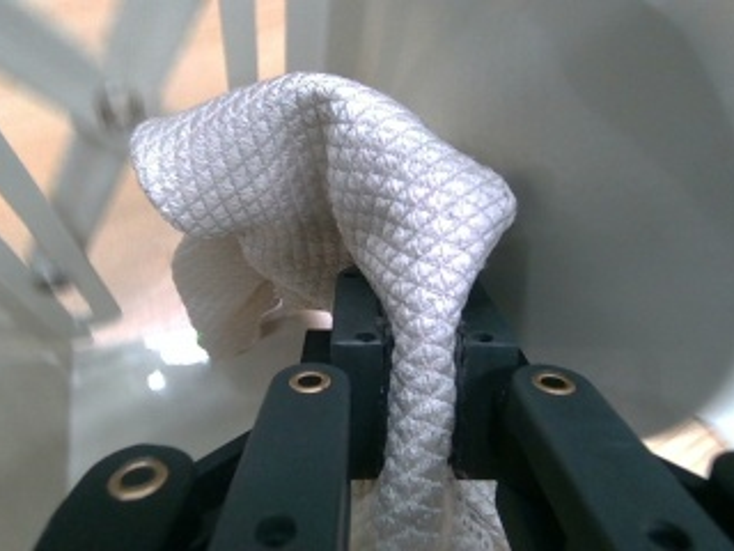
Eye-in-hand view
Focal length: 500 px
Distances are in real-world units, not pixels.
The Euclidean distance from point (636, 508) to point (519, 513) measures one inch.
Of point (636, 508) and point (459, 409), the one farther from the camera is point (459, 409).
The Euclidean distance from point (510, 421) to point (370, 166) measures two inches.
The distance between the lens and point (370, 166) is three inches.
Point (519, 513) lies at roughly three inches from the camera.
